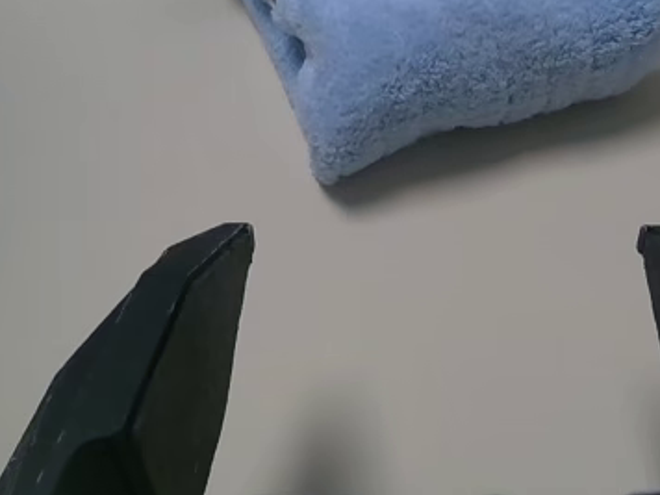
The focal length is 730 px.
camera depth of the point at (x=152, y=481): 8 centimetres
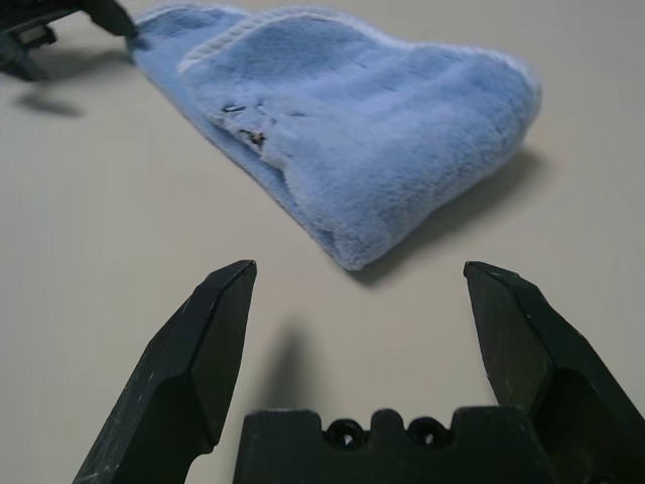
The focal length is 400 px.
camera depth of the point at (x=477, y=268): 12 centimetres
